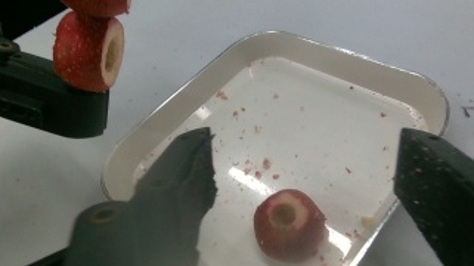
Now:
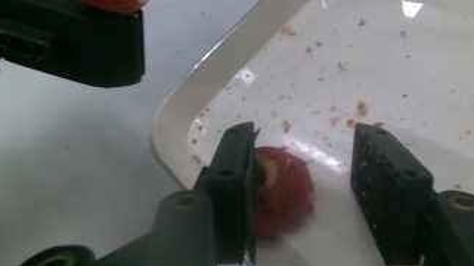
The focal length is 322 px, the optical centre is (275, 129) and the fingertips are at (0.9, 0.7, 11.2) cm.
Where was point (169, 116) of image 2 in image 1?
[118, 159]
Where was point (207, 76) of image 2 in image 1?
[154, 127]
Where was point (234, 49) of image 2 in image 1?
[178, 106]
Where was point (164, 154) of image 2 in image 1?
[112, 192]
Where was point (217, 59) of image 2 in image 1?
[164, 114]
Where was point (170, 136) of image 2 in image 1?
[118, 177]
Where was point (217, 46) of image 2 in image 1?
[166, 102]
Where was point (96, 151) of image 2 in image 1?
[47, 184]
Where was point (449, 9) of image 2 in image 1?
[334, 94]
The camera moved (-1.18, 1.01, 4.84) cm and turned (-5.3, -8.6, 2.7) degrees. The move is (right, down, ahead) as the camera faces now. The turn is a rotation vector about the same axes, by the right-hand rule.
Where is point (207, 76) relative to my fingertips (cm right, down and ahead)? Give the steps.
In image 1: (154, 127)
Lens distortion: small
With the camera's turn undone = (154, 127) rotated by (5.3, 8.6, -2.7) degrees = (206, 102)
Disparity in y = 102 − 76 = 26 px
Pixels from centre = 102 − 129 = -27 px
Depth = (focal length × move down − pixels from centre × move ahead) / disparity = (322 × 1.01 − (-27) × 4.84) / 26 = (325.22 − (-130.68)) / 26 = 455.9 / 26 = 17.5 cm
Right of the camera = (x − centre x) × depth / focal length = (207 − 275) × 17.5 / 322 = -3.7 cm
Down from the camera = (y − centre y) × depth / focal length = (76 − 129) × 17.5 / 322 = -2.9 cm
Offset = (right, down, depth) − fingertips = (-3.7, -2.9, 17.5) − (0.9, 0.7, 11.2) = (-4.6, -3.6, 6.3) cm
Between the fingers? no
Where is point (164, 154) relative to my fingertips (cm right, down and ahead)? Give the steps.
In image 1: (112, 192)
Lens distortion: small
With the camera's turn undone = (112, 192) rotated by (5.3, 8.6, -2.7) degrees = (173, 165)
Disparity in y = 165 − 154 = 11 px
Pixels from centre = 165 − 129 = 36 px
Depth = (focal length × move down − pixels from centre × move ahead) / disparity = (322 × 1.01 − 36 × 4.84) / 11 = (325.22 − 174.24) / 11 = 150.98 / 11 = 13.7 cm
Right of the camera = (x − centre x) × depth / focal length = (164 − 275) × 13.7 / 322 = -4.7 cm
Down from the camera = (y − centre y) × depth / focal length = (154 − 129) × 13.7 / 322 = 1.1 cm
Offset = (right, down, depth) − fingertips = (-4.7, 1.1, 13.7) − (0.9, 0.7, 11.2) = (-5.6, 0.4, 2.5) cm
Between the fingers? no
